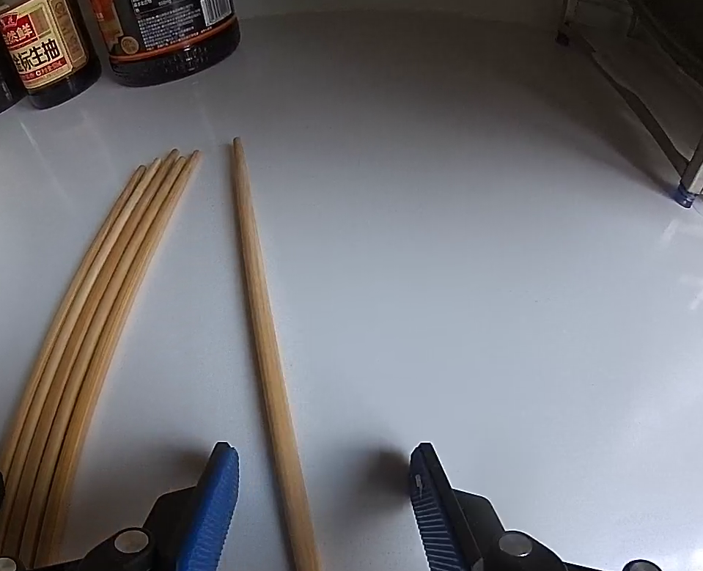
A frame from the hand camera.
1. How far is the surface at (203, 78) from where the picture was taken (centimetres)?
28.0
2. What depth would a depth sensor at the camera report for the counter at (542, 330) (centimetres)?
15.1
3. how far away is the surface at (537, 444) from the camera in this shot
Measure in centimetres.
12.6
4. Estimate how far from the lens the surface at (329, 147) is. Measure in centimetres.
21.7
